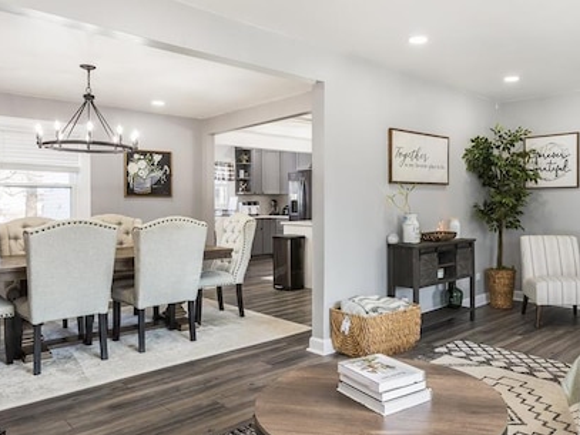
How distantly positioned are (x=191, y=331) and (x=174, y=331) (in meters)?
0.41

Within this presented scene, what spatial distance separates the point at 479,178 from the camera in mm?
5364

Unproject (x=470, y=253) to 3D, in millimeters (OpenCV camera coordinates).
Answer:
(1855, 366, 4763)

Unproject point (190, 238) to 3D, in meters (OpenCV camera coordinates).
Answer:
(-0.83, 0.18, 4.27)

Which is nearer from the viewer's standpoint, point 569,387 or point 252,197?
point 569,387

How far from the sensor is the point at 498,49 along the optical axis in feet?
12.1

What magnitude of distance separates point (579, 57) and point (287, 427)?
12.6 feet

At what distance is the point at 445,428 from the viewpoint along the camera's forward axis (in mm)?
1650

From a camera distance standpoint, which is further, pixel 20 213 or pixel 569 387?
pixel 20 213

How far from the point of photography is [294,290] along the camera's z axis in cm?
661

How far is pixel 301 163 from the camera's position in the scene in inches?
417

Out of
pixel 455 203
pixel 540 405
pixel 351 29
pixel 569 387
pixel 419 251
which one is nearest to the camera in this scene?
pixel 569 387

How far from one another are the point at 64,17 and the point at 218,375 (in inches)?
94.7

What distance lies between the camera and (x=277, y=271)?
6.73 m

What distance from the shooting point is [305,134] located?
9.61m

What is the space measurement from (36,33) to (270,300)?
3.64 metres

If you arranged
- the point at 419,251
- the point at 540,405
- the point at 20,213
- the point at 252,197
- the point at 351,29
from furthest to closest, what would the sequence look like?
the point at 252,197 > the point at 20,213 > the point at 419,251 > the point at 351,29 > the point at 540,405

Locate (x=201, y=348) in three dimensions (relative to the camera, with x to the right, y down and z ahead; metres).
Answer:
(-0.70, 1.07, 4.14)

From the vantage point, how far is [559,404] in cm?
270

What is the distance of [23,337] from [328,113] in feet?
11.0

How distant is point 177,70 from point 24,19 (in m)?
1.41

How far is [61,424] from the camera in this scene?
2878 millimetres

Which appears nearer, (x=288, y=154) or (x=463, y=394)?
(x=463, y=394)
